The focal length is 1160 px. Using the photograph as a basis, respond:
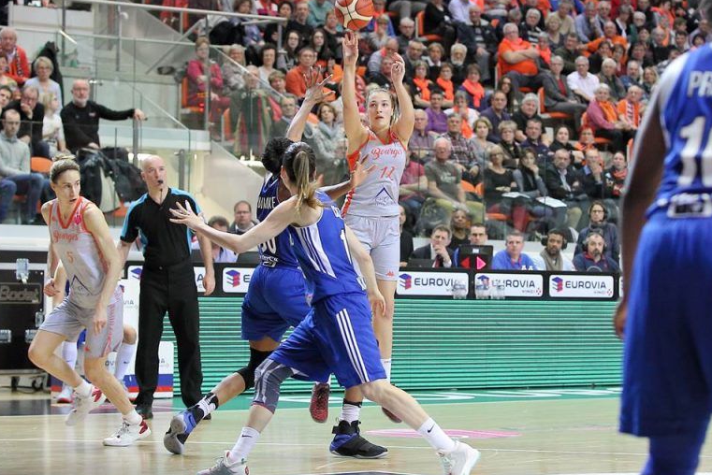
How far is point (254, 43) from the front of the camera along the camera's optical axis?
18885mm

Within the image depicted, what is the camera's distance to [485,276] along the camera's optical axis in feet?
48.1

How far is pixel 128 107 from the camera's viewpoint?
625 inches

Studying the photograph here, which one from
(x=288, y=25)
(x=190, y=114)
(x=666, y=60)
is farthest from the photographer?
(x=666, y=60)

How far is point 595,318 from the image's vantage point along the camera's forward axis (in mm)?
15399

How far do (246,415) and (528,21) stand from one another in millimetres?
14852

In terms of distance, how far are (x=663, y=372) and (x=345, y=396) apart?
16.5ft

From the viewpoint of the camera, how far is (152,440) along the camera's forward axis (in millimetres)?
8795

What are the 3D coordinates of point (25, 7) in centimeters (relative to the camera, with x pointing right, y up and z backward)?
(-514, 357, -1804)

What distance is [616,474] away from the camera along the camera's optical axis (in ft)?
22.4

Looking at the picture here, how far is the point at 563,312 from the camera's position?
49.6 ft

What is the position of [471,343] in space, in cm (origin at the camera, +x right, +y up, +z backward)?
(146, -135, -1466)

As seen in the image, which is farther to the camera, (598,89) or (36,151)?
(598,89)

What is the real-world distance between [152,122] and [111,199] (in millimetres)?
1976

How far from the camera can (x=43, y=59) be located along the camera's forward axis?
15716 mm

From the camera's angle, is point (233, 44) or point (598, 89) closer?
point (233, 44)

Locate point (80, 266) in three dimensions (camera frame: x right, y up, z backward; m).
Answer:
(-2.01, -0.22, -8.46)

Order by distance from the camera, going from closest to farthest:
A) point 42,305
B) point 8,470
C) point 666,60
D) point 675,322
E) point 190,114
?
point 675,322, point 8,470, point 42,305, point 190,114, point 666,60

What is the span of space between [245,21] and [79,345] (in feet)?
25.8

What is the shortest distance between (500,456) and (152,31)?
11.5 m

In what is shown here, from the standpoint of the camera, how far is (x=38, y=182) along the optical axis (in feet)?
44.7

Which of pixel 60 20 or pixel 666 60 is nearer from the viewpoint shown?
pixel 60 20

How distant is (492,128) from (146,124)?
6.89 m
